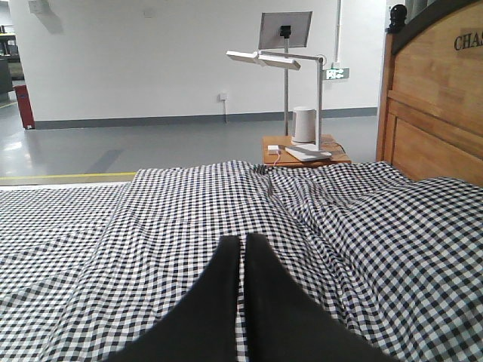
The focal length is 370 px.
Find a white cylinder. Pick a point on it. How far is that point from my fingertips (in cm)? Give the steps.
Where the fingertips would meet: pixel (242, 263), depth ≈ 12.0 cm
White cylinder: pixel (304, 124), depth ≈ 191.7 cm
Ahead = object depth − fingertip depth = 191.7 − 12.0 = 179.7 cm
Right of the fingertips ≈ 31.8 cm
Down from the fingertips ≈ -26.7 cm
Straight-line distance = √(ahead² + right² + down²) = √(179.7² + 31.8² + (-26.7)²) = 184.4 cm
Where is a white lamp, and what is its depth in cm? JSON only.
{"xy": [290, 60], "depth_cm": 142.6}
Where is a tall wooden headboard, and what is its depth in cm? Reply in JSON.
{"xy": [434, 113], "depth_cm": 113.7}
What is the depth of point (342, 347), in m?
0.06
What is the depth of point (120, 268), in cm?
83.0
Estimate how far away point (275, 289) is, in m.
0.08
